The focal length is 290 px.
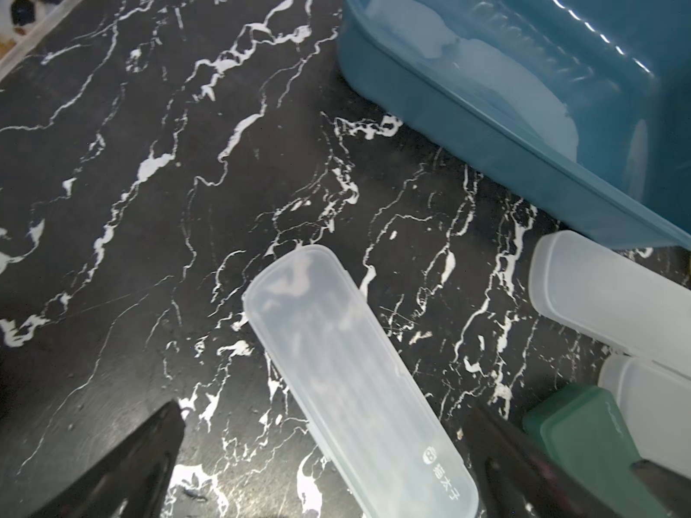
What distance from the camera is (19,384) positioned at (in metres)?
0.163

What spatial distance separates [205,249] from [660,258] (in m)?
0.439

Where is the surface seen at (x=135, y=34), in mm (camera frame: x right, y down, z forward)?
(-160, -160, 206)

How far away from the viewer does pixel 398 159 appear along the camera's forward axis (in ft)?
0.827

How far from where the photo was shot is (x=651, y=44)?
1.030 ft

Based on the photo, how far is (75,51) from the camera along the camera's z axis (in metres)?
0.193

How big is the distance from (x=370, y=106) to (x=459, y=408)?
0.245 meters

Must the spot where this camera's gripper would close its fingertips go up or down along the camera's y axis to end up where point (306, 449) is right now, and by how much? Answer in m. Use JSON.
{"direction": "down", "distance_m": 0.076}

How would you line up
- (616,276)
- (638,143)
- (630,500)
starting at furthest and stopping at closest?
1. (638,143)
2. (616,276)
3. (630,500)

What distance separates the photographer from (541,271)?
0.259 metres

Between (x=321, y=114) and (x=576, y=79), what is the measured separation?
281mm

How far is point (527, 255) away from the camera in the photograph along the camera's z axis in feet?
0.902

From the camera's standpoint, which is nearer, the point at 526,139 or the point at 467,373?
the point at 526,139

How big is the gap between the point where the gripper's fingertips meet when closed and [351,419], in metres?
0.126

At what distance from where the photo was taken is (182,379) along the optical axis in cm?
18.7

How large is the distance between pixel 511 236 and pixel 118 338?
12.53 inches

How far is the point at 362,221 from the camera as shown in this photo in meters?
0.236

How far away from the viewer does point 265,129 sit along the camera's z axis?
0.735 ft

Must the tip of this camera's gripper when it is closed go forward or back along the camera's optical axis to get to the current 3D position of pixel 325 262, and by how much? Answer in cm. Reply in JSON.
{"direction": "forward", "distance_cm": 11.1}

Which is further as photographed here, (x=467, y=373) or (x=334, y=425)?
(x=467, y=373)

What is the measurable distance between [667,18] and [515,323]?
31.7 centimetres

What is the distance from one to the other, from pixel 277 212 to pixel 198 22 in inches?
6.22

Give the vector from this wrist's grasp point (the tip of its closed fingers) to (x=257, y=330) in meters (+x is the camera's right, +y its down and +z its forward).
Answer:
(-0.052, -0.004, 0.093)

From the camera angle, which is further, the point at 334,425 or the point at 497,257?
the point at 497,257

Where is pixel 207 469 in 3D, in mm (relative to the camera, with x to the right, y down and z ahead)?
(-90, 127, 185)

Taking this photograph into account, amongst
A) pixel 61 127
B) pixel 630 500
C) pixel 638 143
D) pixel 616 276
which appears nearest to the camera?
pixel 61 127

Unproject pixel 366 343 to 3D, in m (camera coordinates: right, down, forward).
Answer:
(0.014, 0.056, 0.209)
